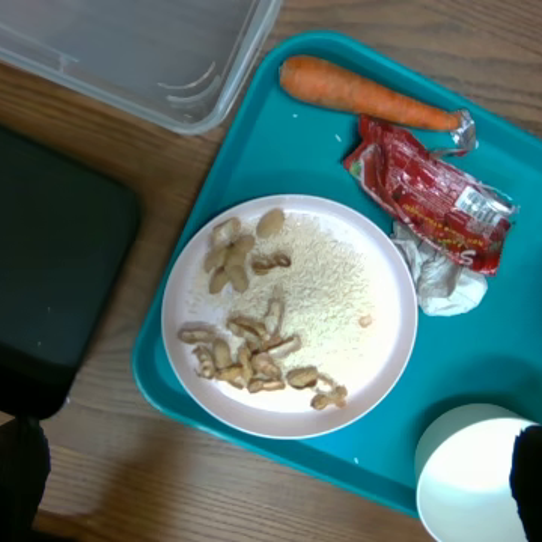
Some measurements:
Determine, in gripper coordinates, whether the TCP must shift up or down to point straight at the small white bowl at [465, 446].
It's down in the gripper's frame.
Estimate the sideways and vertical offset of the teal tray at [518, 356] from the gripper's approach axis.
In the gripper's own frame, pointing the fingers straight at the teal tray at [518, 356] calls for a shift of 0.191 meters to the right and 0.161 meters down.
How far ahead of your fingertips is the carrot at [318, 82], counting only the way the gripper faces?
Estimated 0.268 meters.
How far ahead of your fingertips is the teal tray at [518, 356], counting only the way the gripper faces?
Estimated 0.252 meters.
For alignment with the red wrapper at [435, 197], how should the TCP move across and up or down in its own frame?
Shift 0.110 meters to the right and 0.033 meters down.
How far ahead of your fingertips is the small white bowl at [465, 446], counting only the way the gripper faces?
Estimated 0.221 meters.
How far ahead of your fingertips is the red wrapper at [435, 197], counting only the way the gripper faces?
Estimated 0.264 meters.
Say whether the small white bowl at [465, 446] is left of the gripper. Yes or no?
no
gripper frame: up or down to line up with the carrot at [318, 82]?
In the gripper frame, pointing straight at the carrot at [318, 82] requires the gripper to move up.
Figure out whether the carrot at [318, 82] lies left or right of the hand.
Right!
